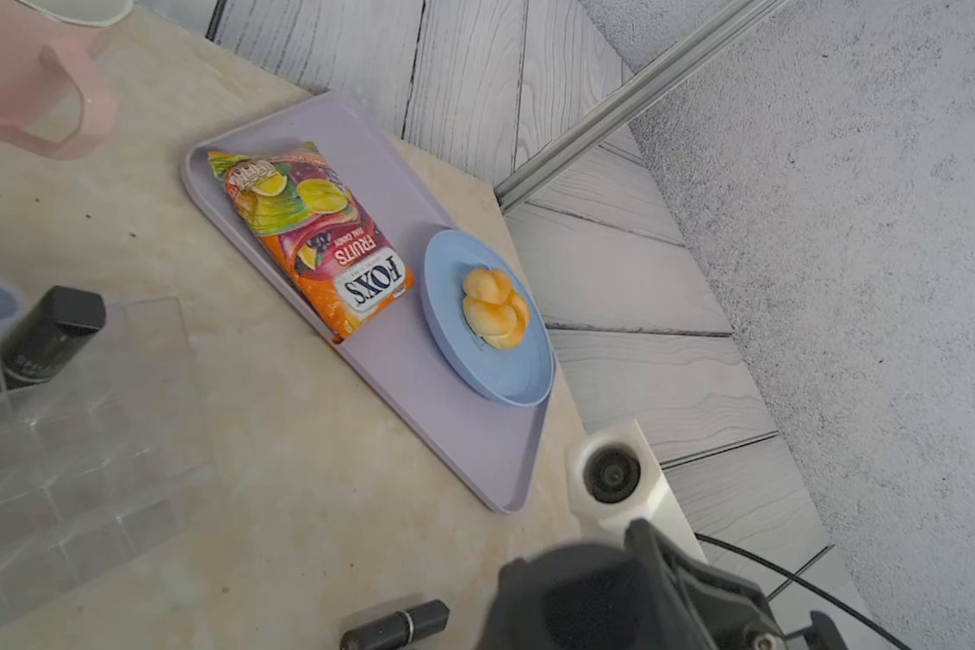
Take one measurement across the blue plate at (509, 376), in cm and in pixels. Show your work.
Physical size: about 19.3 cm
Edge pixels: (437, 234), (531, 407)
Size in pixels = sqrt((531 - 437)^2 + (407 - 234)^2) = 197 px
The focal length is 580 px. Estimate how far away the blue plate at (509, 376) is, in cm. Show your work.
Distance from the camera = focal length * physical size / size in pixels = 580 * 19.3 / 197 = 56.8 cm
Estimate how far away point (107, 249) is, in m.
0.33
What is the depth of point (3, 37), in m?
0.24
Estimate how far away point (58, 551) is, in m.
0.25
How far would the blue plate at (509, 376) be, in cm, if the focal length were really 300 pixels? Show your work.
Distance from the camera = focal length * physical size / size in pixels = 300 * 19.3 / 197 = 29.4 cm
